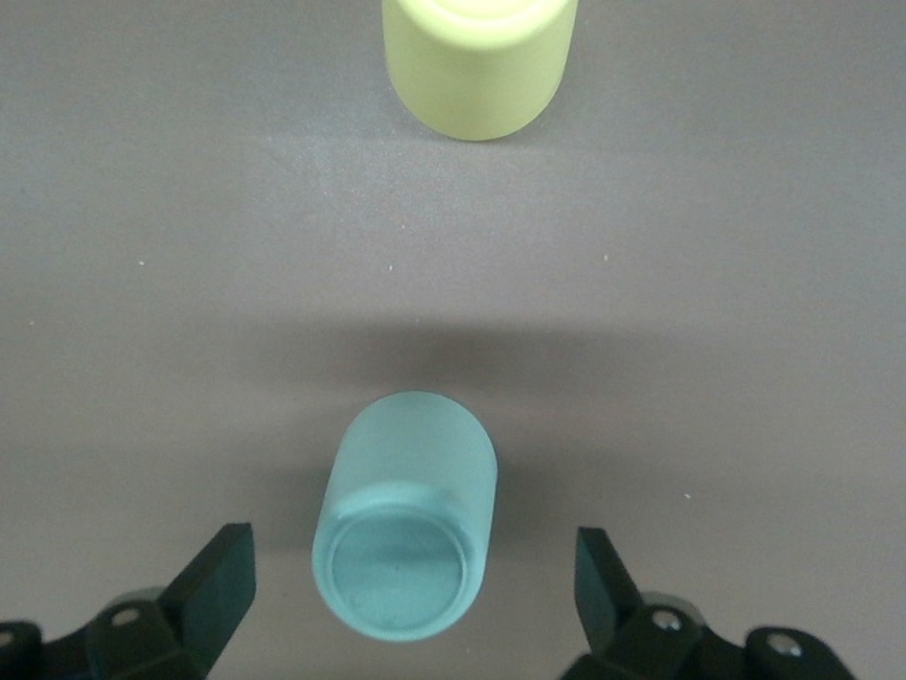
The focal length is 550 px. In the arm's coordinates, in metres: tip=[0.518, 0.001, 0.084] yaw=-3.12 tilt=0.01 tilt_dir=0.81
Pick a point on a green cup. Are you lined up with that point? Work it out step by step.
Green cup: pixel (406, 539)
Spot straight below the gripper: (422, 528)
Error right in the image: about -0.005 m
Error up in the image: about -0.004 m
Image right, in the arm's axes = (cos(yaw), sin(yaw)) = (cos(-3.12), sin(-3.12)) = (-1.000, -0.022)
Image up, in the arm's axes = (-sin(yaw), cos(yaw)) = (0.022, -1.000)
Move = error right * image right + error up * image up = -0.005 * (-1.000, -0.022) + (-0.004) * (0.022, -1.000) = (0.005, 0.004) m
New position = tip + move = (0.518, 0.001) + (0.005, 0.004) = (0.523, 0.005) m
Length of the move = sqrt(0.005^2 + 0.004^2) = 0.006 m
Lined up (within 0.02 m)? 0.006 < 0.02, so yes
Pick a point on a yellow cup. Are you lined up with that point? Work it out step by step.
Yellow cup: pixel (479, 64)
Spot straight below the gripper: (422, 528)
Error right in the image: about 0.018 m
Error up in the image: about 0.143 m
Image right, in the arm's axes = (cos(yaw), sin(yaw)) = (cos(-3.12), sin(-3.12)) = (-1.000, -0.022)
Image up, in the arm's axes = (-sin(yaw), cos(yaw)) = (0.022, -1.000)
Move = error right * image right + error up * image up = 0.018 * (-1.000, -0.022) + 0.143 * (0.022, -1.000) = (-0.015, -0.143) m
New position = tip + move = (0.518, 0.001) + (-0.015, -0.143) = (0.503, -0.142) m
Length of the move = sqrt((-0.015)^2 + (-0.143)^2) = 0.144 m
Lined up (within 0.02 m)? 0.144 >= 0.02, so no
